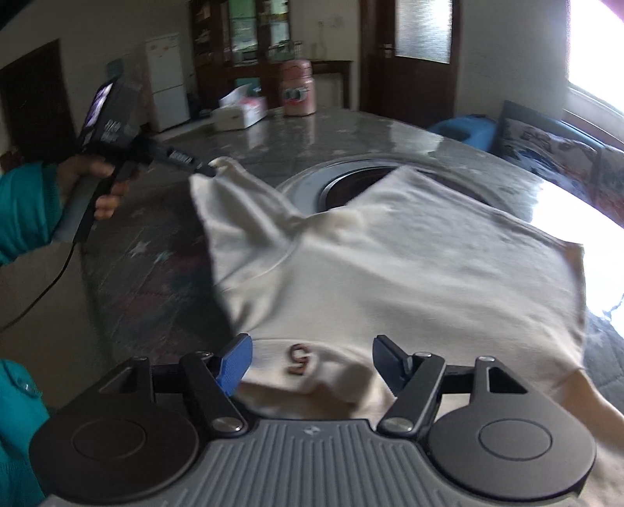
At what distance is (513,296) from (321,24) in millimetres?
2759

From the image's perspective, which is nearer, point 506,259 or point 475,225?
point 506,259

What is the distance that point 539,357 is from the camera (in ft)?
0.505

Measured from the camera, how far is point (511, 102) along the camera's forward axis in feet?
4.099

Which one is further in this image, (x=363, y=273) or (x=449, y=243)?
(x=449, y=243)

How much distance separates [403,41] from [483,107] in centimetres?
98.4

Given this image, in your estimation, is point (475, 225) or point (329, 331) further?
point (475, 225)

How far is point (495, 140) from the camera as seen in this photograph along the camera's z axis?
1.313 metres

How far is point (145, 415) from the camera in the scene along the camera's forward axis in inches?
2.07

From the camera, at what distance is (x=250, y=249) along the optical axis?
0.250 m

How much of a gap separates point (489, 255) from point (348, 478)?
0.882ft

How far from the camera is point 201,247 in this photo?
10.50 inches

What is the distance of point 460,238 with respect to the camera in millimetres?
268

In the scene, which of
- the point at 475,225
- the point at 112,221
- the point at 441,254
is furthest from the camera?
the point at 112,221

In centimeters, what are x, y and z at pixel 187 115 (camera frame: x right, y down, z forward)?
(-180.0, -221.9, 346.7)

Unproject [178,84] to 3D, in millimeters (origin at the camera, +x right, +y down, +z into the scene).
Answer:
(-1854, -2573, 3102)

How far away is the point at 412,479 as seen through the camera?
39 millimetres

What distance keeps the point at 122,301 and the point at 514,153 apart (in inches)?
68.00

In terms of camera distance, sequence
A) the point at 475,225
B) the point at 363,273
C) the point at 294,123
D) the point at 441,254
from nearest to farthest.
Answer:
1. the point at 363,273
2. the point at 441,254
3. the point at 475,225
4. the point at 294,123

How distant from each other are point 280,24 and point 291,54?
781mm

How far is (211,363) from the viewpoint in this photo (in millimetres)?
89

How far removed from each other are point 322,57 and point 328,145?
2341 mm

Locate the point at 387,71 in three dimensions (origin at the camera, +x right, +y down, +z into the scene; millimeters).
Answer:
(634, -1671, 1961)
